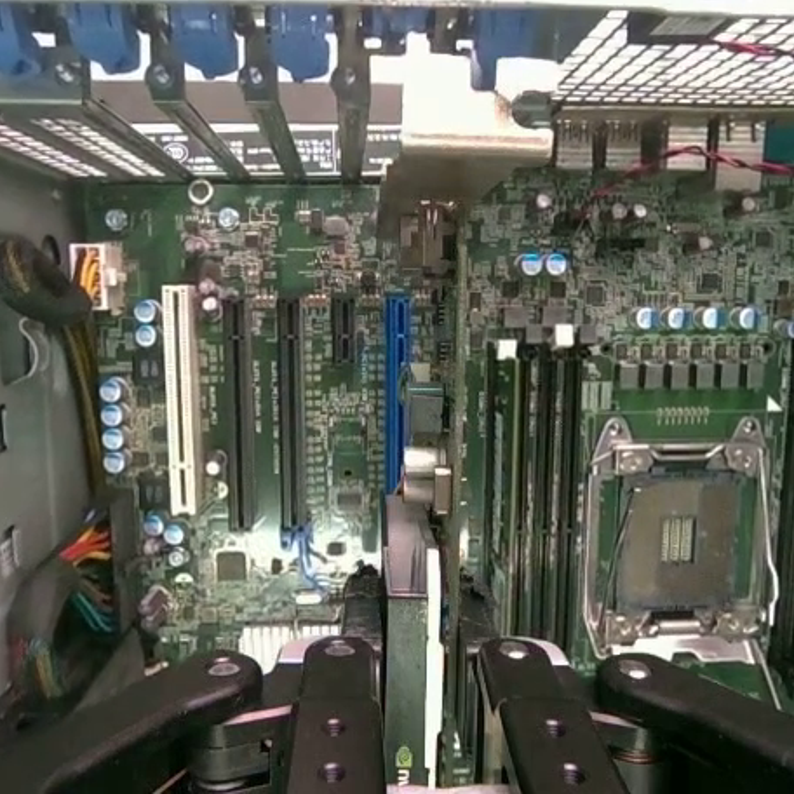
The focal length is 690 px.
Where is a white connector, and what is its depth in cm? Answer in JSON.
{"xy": [180, 310], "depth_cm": 24.8}
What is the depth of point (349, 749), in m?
0.079
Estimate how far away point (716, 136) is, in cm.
23.4
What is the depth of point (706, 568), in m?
0.283
